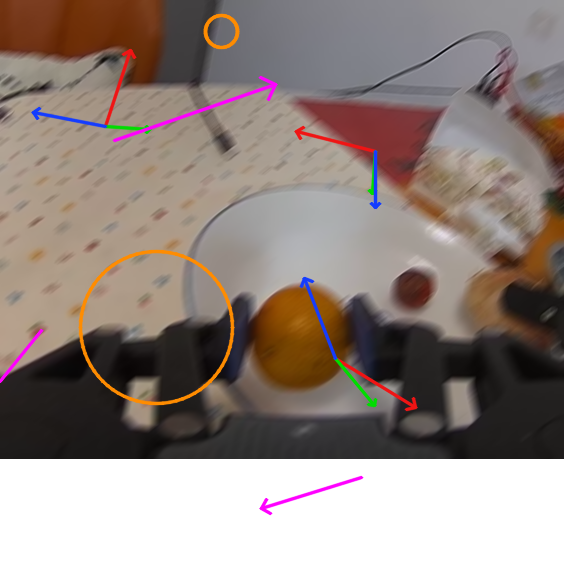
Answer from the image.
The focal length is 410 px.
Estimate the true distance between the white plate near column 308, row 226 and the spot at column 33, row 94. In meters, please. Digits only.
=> 0.360
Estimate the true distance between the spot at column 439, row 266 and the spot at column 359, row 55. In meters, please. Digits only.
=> 0.916
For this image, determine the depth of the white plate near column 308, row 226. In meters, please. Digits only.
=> 0.272
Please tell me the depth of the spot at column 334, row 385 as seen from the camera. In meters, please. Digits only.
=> 0.197
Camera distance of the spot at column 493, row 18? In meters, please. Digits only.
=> 0.700
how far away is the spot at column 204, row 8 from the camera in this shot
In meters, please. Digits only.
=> 1.583
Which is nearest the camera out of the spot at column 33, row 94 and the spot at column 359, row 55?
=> spot at column 33, row 94
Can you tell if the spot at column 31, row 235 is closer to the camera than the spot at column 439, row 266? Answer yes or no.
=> Yes.
